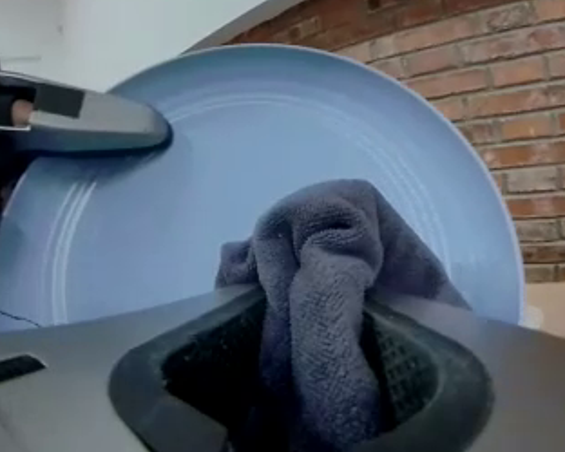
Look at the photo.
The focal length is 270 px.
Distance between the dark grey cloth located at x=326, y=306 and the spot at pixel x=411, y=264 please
roughly 4.6 cm
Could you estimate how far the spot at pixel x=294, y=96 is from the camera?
roughly 15.3 cm
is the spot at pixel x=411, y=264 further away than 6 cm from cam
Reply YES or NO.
YES
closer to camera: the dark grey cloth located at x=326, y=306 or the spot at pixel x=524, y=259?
the dark grey cloth located at x=326, y=306
